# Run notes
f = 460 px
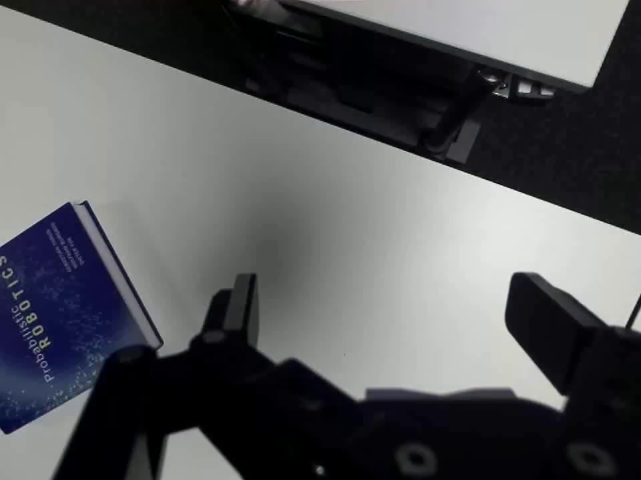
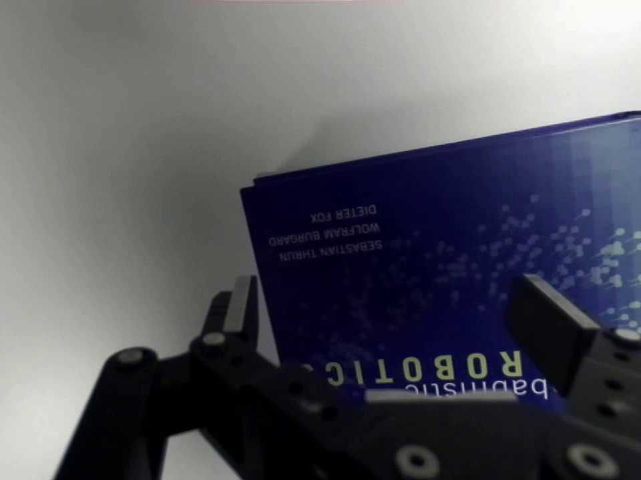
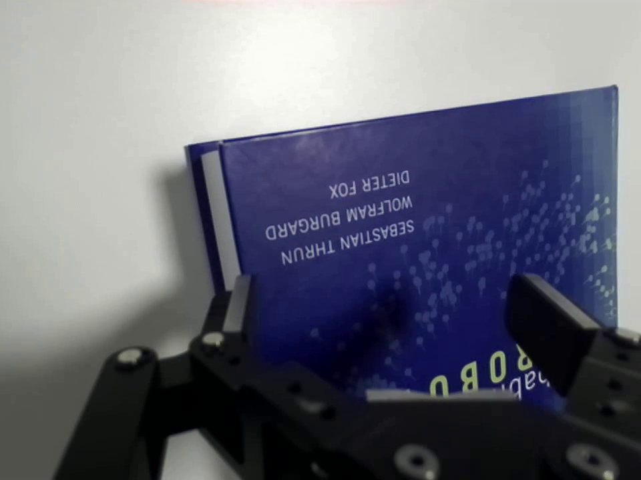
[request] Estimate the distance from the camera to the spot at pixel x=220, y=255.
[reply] Approximately 17.1 cm
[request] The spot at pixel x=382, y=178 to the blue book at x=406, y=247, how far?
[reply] Approximately 3.0 cm
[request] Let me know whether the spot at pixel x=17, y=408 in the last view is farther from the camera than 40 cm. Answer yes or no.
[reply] No
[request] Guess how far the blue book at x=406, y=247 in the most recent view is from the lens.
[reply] Approximately 18.4 cm
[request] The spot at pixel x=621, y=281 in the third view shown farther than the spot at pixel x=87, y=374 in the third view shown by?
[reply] Approximately 14.0 cm
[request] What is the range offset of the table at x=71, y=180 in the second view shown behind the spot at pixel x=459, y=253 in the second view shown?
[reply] Approximately 6.7 cm
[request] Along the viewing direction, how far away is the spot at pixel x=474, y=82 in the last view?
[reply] Approximately 23.4 cm
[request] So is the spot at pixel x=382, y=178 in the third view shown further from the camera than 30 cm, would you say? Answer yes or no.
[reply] No
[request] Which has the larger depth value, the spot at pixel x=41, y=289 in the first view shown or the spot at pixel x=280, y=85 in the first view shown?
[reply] The spot at pixel x=280, y=85 in the first view shown
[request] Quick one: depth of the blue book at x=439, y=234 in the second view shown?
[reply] Approximately 24.3 cm
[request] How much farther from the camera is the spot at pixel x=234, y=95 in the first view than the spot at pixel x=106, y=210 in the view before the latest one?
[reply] 23.7 cm
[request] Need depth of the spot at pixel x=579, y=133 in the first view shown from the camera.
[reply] Approximately 133.2 cm
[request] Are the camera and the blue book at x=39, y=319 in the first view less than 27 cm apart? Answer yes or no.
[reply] No
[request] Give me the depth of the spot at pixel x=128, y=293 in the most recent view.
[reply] Approximately 17.0 cm
